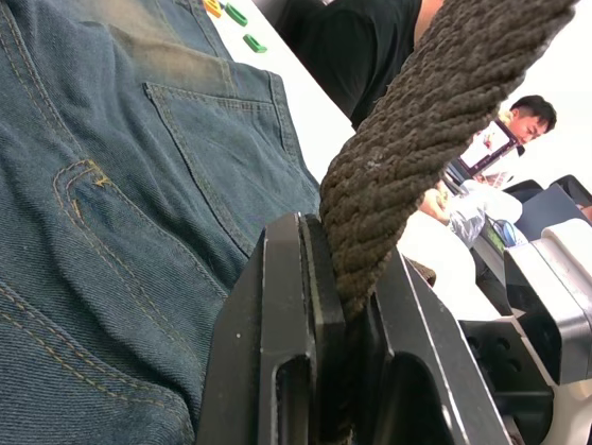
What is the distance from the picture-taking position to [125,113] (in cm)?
26.2

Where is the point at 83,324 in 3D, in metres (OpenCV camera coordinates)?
(-0.082, 0.039, 0.158)

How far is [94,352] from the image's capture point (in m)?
0.155

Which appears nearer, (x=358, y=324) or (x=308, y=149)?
(x=358, y=324)

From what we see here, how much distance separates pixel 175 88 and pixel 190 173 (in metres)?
0.089

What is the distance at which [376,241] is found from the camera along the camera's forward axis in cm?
6.4

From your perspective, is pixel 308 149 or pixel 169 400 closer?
pixel 169 400

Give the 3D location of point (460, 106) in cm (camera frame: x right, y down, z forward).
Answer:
(2.5, -1.8, 6.2)

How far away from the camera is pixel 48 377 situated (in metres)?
0.139

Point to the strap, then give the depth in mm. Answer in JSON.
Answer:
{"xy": [425, 95], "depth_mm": 67}

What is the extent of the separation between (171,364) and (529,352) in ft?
0.512

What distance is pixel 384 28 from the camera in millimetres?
851

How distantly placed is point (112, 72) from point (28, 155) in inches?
4.19

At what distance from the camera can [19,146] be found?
18.6cm

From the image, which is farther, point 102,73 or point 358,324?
point 102,73

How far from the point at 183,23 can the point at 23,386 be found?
0.407m

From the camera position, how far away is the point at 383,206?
0.064 m

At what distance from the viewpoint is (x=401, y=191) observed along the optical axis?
0.062 metres
